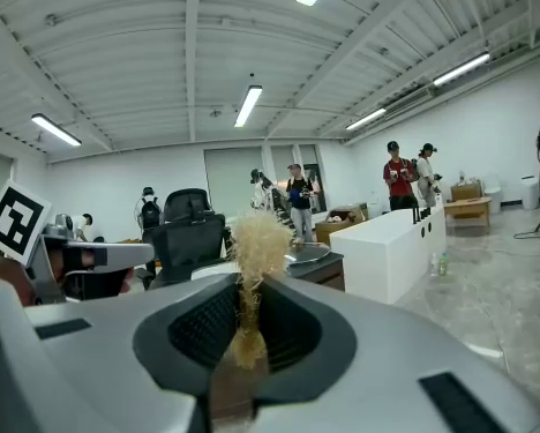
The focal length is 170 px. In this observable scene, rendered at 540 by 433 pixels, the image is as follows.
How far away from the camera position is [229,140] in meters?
3.923

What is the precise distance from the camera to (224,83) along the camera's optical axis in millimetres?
2031

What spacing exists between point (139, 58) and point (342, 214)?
12.811 ft

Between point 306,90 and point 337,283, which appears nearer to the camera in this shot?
point 337,283

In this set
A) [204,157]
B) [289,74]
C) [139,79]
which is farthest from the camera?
[204,157]

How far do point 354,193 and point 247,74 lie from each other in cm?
455.6

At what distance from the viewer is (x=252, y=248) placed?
0.098 metres

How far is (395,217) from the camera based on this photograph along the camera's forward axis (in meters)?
1.959

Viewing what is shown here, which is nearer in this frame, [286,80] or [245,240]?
[245,240]

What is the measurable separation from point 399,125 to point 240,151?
13.905 feet

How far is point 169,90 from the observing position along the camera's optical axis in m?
1.837

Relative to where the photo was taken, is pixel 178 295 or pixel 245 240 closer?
pixel 178 295

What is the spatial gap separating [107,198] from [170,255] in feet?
11.233

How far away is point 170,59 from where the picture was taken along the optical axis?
4.275 feet

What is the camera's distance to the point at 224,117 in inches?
119.30

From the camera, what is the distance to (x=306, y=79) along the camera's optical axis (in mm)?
2259

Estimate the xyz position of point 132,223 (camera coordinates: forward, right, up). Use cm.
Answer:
(303.6, -286.1, -24.0)

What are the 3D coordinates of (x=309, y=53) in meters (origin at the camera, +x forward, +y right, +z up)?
(1.696, 0.590, 2.121)

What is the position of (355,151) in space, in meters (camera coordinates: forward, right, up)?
(4.996, 2.758, 1.956)

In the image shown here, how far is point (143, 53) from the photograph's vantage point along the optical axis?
1.078 m

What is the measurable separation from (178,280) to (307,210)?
2.804 metres

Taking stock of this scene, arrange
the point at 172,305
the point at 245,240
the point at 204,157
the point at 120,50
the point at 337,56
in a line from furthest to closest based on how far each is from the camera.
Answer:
the point at 204,157
the point at 337,56
the point at 120,50
the point at 245,240
the point at 172,305

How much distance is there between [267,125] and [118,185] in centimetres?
370.0
